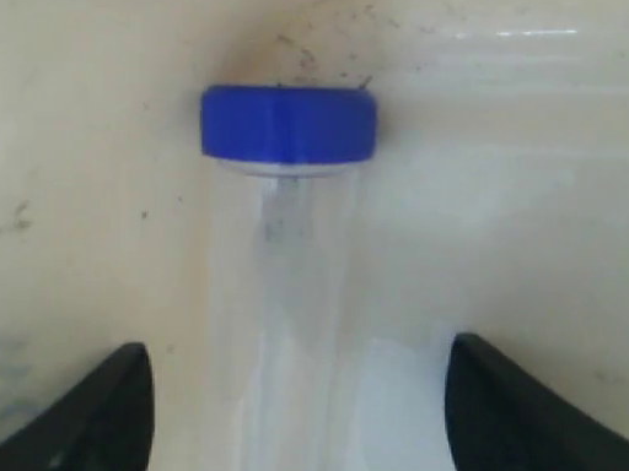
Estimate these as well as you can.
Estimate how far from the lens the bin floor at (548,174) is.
approximately 11.2 centimeters
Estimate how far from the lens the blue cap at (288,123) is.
approximately 9.5 centimeters
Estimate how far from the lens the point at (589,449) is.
approximately 8.0 centimeters
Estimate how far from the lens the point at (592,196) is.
approximately 11.0 centimeters
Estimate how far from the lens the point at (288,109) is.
approximately 9.5 centimeters
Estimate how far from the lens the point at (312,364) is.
approximately 13.6 centimeters
